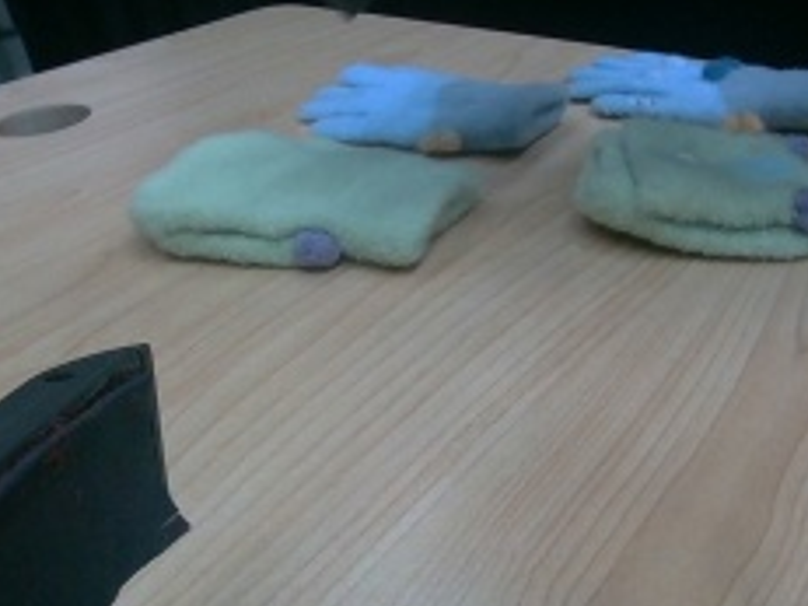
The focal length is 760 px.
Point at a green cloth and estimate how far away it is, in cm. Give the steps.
Position in the image: (260, 194)
Edge pixels: (144, 184), (453, 221)
Span in the image = √((453 - 144)² + (221 - 184)²) = 311 px
Real span ≈ 10.9 cm
Distance from the camera = focal length × real span / span in the image = 760 × 10.9 / 311 = 26.6 cm
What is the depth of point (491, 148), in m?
0.324
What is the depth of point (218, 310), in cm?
24.1
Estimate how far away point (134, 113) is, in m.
0.399
